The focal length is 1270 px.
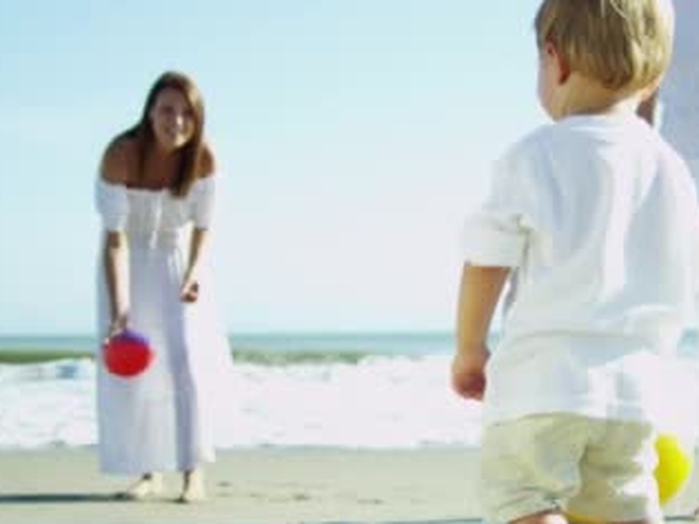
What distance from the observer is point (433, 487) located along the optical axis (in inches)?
242

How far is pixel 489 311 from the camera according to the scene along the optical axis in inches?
98.1

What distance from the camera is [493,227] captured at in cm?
248

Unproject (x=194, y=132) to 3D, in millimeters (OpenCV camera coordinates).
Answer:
(-721, -605, 6009)

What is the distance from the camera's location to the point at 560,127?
2508 mm

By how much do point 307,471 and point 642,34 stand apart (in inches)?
182

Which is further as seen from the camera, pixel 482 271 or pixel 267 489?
pixel 267 489

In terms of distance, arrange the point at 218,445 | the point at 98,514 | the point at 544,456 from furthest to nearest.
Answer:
the point at 218,445 → the point at 98,514 → the point at 544,456

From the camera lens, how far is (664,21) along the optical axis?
8.44 feet

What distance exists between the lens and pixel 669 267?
2548 millimetres

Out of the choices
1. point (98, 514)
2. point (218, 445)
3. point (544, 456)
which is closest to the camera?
point (544, 456)

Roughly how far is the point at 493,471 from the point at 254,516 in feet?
9.34

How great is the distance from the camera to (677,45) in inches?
191

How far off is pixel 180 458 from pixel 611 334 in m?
3.82

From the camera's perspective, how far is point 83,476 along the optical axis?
22.2ft

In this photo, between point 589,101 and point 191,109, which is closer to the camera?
point 589,101

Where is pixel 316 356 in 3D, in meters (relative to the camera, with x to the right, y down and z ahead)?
(-0.54, 1.55, 20.96)

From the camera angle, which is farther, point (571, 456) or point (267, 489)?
point (267, 489)

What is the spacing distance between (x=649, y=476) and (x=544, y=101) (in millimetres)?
816

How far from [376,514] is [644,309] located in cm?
293

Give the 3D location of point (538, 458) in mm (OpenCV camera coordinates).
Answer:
(368, 384, 2455)

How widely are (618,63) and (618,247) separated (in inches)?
14.6

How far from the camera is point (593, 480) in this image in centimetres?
256
